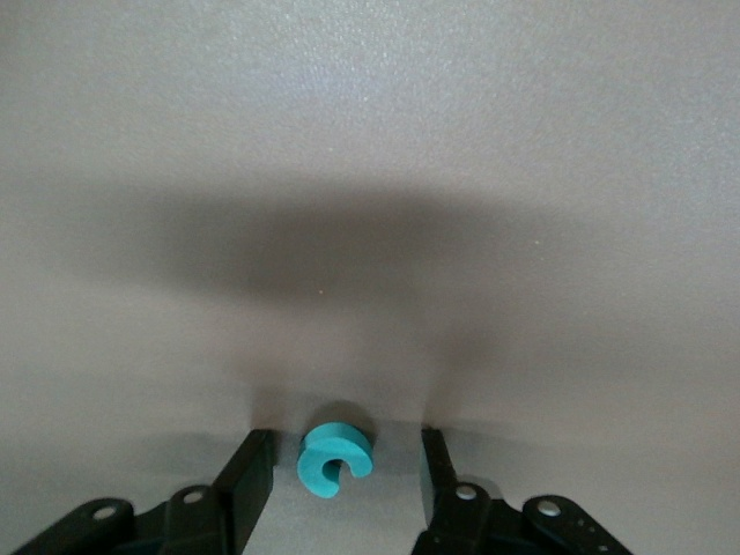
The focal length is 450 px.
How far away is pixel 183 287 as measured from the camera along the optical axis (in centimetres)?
13.4

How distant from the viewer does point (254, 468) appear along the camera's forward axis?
138 mm

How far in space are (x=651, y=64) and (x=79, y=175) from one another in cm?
15.9

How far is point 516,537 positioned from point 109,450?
13.2cm

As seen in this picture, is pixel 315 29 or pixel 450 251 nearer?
pixel 315 29

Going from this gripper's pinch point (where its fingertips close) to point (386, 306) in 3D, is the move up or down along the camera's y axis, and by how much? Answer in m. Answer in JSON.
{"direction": "up", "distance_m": 0.055}

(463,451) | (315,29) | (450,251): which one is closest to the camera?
(315,29)

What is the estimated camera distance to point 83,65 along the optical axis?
0.114m

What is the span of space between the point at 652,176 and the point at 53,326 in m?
0.185

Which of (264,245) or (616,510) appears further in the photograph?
(616,510)

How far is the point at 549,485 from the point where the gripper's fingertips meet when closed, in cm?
7.7

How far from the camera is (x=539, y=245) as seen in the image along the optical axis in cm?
13.5

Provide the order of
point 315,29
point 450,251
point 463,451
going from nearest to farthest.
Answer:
1. point 315,29
2. point 450,251
3. point 463,451

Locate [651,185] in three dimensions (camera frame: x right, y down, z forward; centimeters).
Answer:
(8.2, -2.9, 13.1)

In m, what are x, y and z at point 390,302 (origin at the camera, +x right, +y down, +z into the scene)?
(0.005, 0.006, 0.138)

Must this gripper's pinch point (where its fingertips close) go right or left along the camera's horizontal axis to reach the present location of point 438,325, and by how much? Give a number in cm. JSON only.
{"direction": "right", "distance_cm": 3.1}

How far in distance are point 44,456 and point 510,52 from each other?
0.634 feet

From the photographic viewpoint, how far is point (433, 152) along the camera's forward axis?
4.91 inches

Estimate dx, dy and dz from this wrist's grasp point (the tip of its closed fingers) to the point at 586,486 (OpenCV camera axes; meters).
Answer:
(0.090, 0.014, 0.001)

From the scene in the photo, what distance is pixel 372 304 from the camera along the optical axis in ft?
0.454

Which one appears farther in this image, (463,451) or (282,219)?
(463,451)

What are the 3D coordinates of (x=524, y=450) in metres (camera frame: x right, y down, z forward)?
(0.054, 0.060, 0.159)

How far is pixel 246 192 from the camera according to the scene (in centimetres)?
12.6

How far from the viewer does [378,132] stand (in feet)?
0.402

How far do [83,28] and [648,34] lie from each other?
0.146m

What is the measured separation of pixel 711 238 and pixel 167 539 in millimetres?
167

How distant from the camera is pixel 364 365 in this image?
14.5cm
